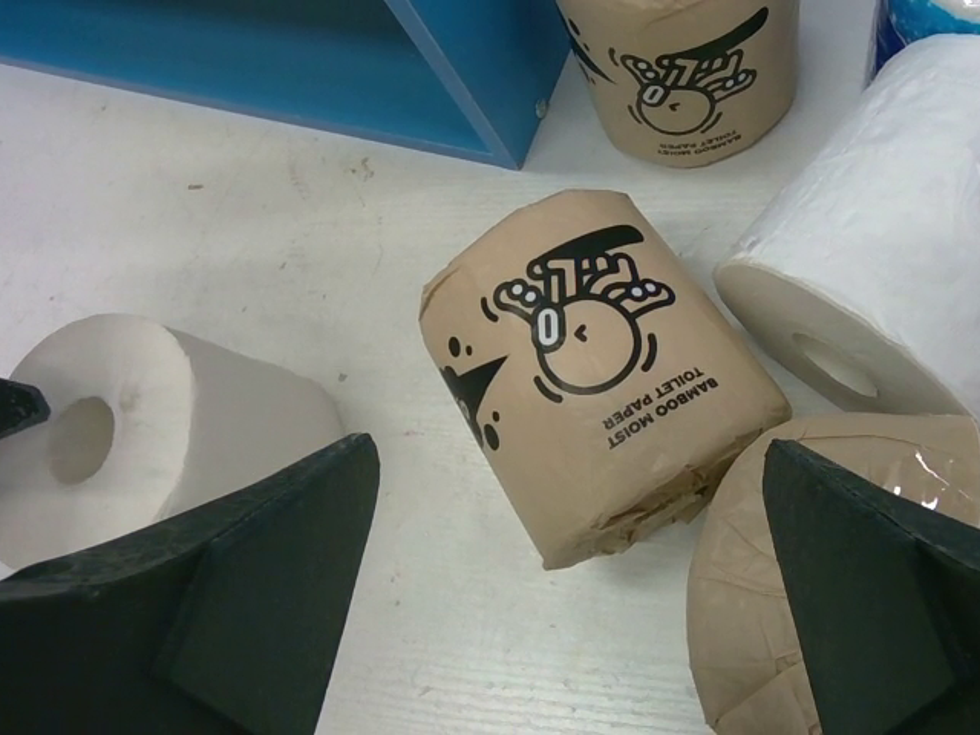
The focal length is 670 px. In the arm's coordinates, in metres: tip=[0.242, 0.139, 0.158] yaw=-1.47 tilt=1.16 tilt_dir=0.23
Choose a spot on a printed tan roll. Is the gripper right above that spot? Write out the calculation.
Printed tan roll: at (616, 391)
Going straight down, the gripper lands at: (625, 475)
Offset right in the picture ≈ -0.002 m
Offset up in the picture ≈ 0.027 m
Picture right, in the arm's axes = (cos(yaw), sin(yaw)) = (cos(-1.47), sin(-1.47)) = (0.101, -0.995)
Picture up, in the arm's axes = (-sin(yaw), cos(yaw)) = (0.995, 0.101)
Move = offset right × picture right + offset up × picture up = -0.002 × (0.101, -0.995) + 0.027 × (0.995, 0.101) = (0.027, 0.005) m
Goal = tip + move = (0.242, 0.139) + (0.027, 0.005) = (0.269, 0.144) m
Distance to move = √(0.027² + 0.005²) = 0.027 m
Lined up (within 0.02 m)? 0.027 ≥ 0.02, so no
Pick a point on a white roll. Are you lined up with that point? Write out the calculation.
White roll: at (917, 279)
Going straight down, the gripper lands at: (625, 475)
Offset right in the picture ≈ 0.088 m
Offset up in the picture ≈ 0.052 m
Picture right, in the arm's axes = (cos(yaw), sin(yaw)) = (cos(-1.47), sin(-1.47)) = (0.101, -0.995)
Picture up, in the arm's axes = (-sin(yaw), cos(yaw)) = (0.995, 0.101)
Move = offset right × picture right + offset up × picture up = 0.088 × (0.101, -0.995) + 0.052 × (0.995, 0.101) = (0.061, -0.082) m
Goal = tip + move = (0.242, 0.139) + (0.061, -0.082) = (0.303, 0.057) m
Distance to move = √(0.061² + (-0.082)²) = 0.102 m
Lined up (within 0.02 m)? 0.102 ≥ 0.02, so no
